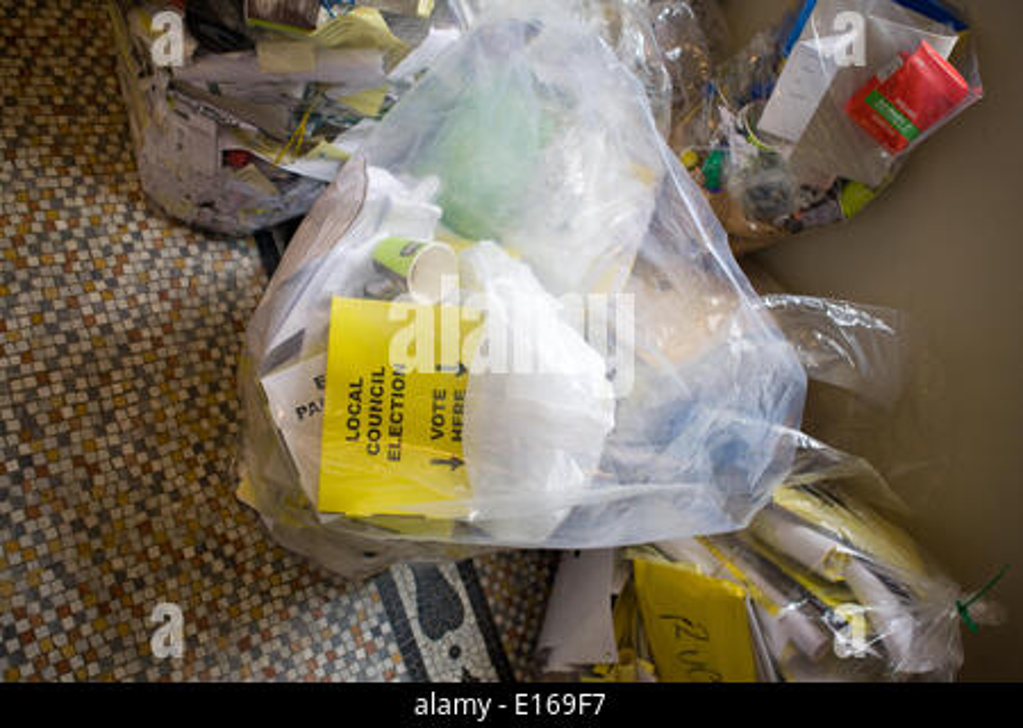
The z-distance from the camera to the yellow card on floor at (394, 408) is 942mm.
Straight-line distance, the point at (758, 342) to the yellow card on floor at (394, 408): 469mm.
The camera sees the point at (758, 342) at a depth of 1152mm.
In this image, the depth of the point at (792, 588) is roughly 1150mm.
Out of the point at (64, 42) and the point at (458, 67), closest to the camera is the point at (458, 67).
